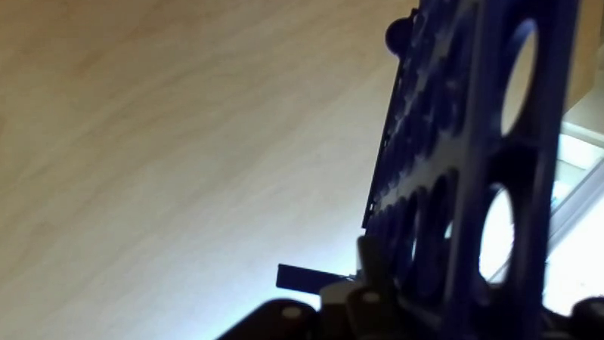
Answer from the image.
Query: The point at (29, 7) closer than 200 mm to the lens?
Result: No
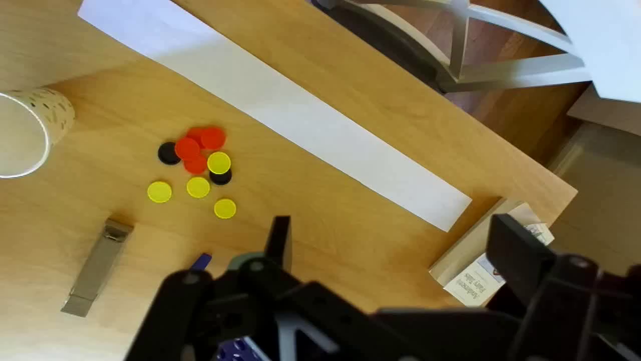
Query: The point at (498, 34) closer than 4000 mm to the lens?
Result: Yes
